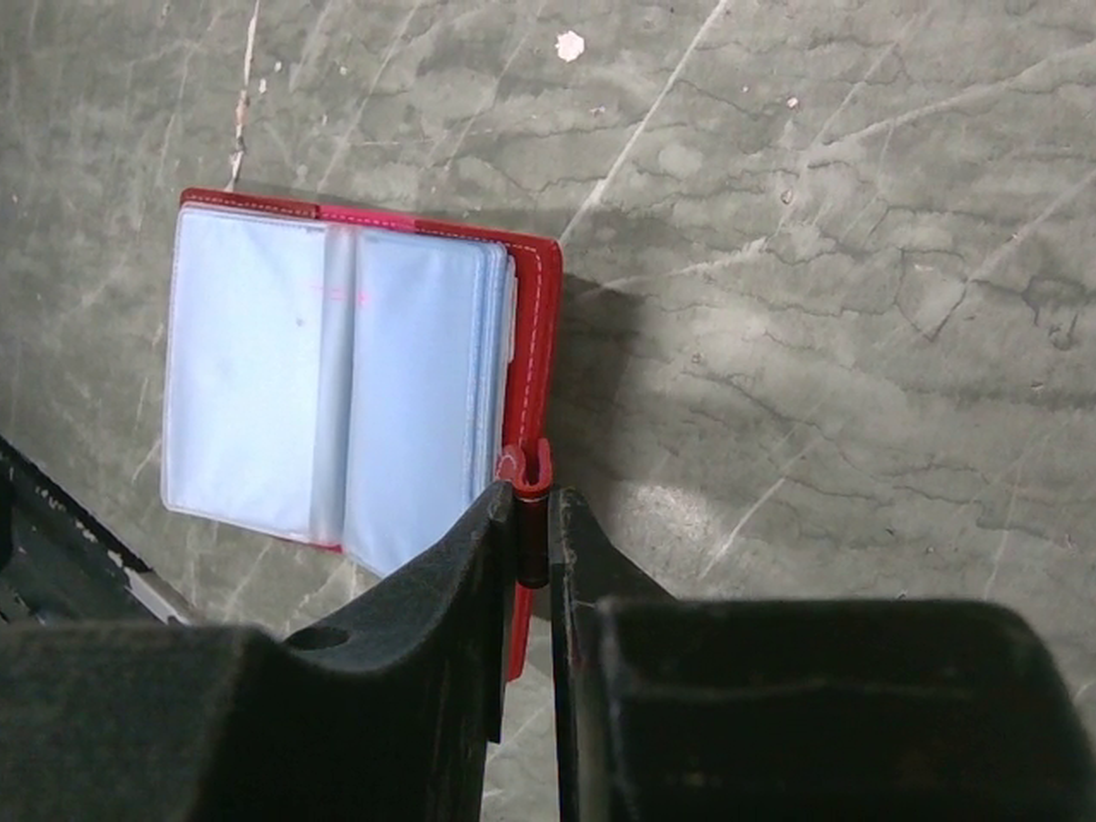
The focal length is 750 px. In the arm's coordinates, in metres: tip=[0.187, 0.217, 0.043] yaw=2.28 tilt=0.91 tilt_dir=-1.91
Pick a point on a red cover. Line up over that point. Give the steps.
Red cover: at (521, 466)
Going straight down, the gripper lands at: (620, 470)
Offset right in the image ~ -0.016 m
Offset up in the image ~ 0.003 m
Image right, in the arm's axes = (cos(yaw), sin(yaw)) = (cos(2.28), sin(2.28)) = (-0.651, 0.759)
Image up, in the arm's axes = (-sin(yaw), cos(yaw)) = (-0.759, -0.651)
Move = offset right * image right + offset up * image up = -0.016 * (-0.651, 0.759) + 0.003 * (-0.759, -0.651) = (0.008, -0.014) m
Target = tip + move = (0.187, 0.217) + (0.008, -0.014) = (0.195, 0.203) m
Distance to move = sqrt(0.008**2 + (-0.014)**2) = 0.016 m
Already lined up (within 0.02 m)? 0.016 < 0.02, so yes
